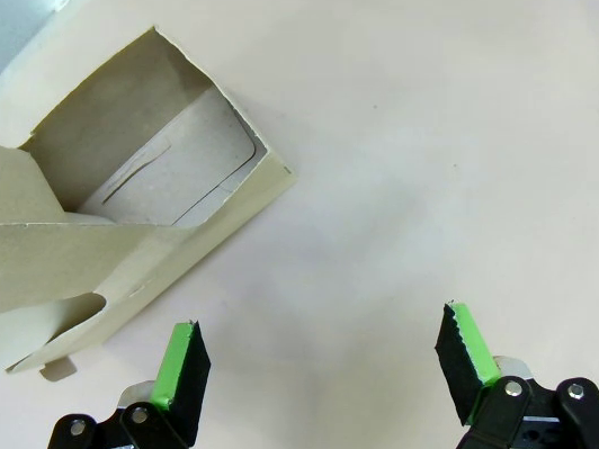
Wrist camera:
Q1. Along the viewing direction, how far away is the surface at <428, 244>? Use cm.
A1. 23.0 cm

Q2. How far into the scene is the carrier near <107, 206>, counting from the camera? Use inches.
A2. 10.3 in

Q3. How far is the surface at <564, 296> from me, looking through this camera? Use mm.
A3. 215 mm

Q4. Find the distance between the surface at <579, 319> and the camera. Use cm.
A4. 21.3 cm

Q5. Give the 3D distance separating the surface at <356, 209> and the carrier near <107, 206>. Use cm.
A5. 16.7 cm

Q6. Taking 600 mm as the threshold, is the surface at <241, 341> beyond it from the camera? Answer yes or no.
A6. No

